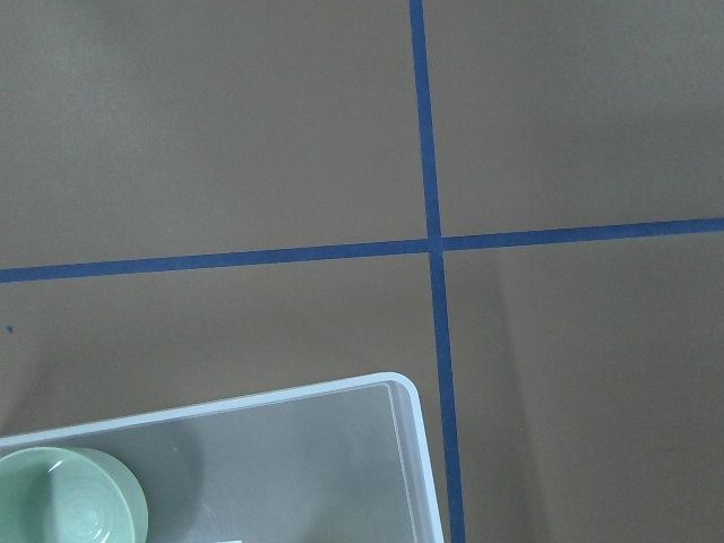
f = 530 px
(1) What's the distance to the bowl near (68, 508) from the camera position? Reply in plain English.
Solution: Looking through the camera, the bowl near (68, 508) is about 370 mm away.
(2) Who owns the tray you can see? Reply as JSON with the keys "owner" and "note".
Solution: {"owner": null, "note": "I can't tell who owns the tray from a photo."}
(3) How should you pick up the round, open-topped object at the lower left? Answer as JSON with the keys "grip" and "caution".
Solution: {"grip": "Move so that all of it is in view, then grasp it gently by the rim or sides", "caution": "Avoid squeezing hard or knocking the side of the tray"}
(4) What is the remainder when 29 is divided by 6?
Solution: The remainder is 5.
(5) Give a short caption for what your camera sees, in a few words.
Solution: Pale green round container in a grey tray
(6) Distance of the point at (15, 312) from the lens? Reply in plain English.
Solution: Seen from the camera, the point at (15, 312) lies at a depth of 388 mm.
